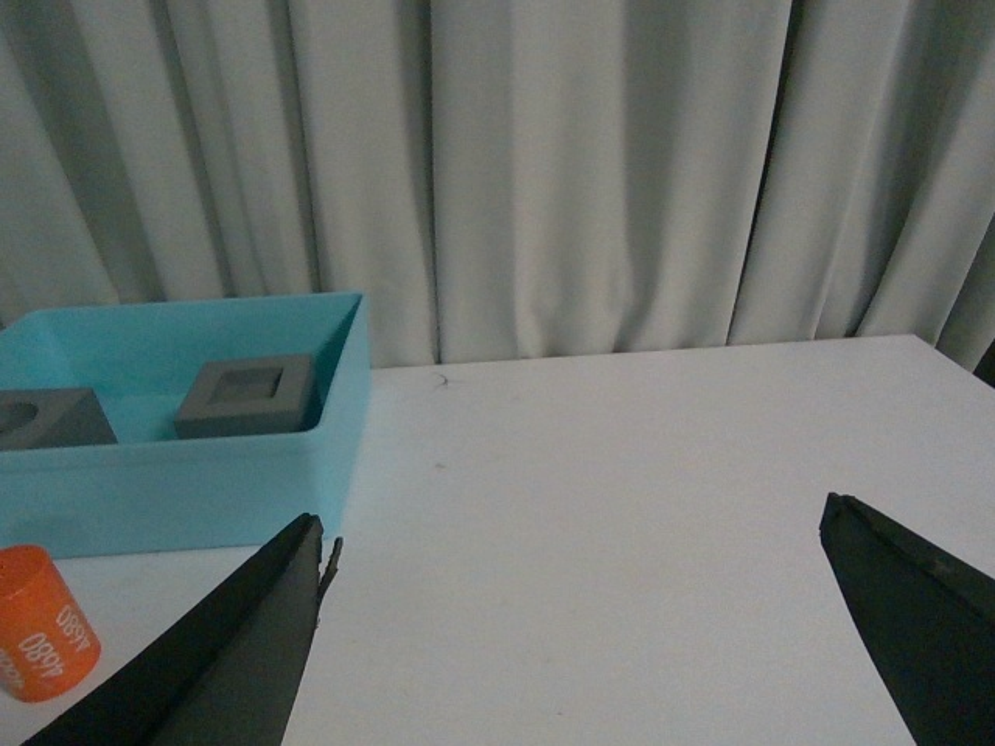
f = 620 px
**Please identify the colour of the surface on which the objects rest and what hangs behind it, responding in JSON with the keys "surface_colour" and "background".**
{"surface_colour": "white", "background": "grey curtains"}

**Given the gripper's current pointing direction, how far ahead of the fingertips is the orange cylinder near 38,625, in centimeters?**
around 14.4 centimeters

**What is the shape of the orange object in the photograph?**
Roughly cylindrical

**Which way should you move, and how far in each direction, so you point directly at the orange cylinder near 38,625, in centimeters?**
left by 25.8 centimeters, down by 21.2 centimeters

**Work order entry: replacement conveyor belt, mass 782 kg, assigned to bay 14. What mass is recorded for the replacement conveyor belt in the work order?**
The recorded mass of the replacement conveyor belt is 782 kg.

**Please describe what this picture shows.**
The picture shows a light blue open container holding two grey blocks, with an orange cylindrical object marked with white digits in front of it, on a white surface before grey curtains, and dark gripper fingers in the foreground.

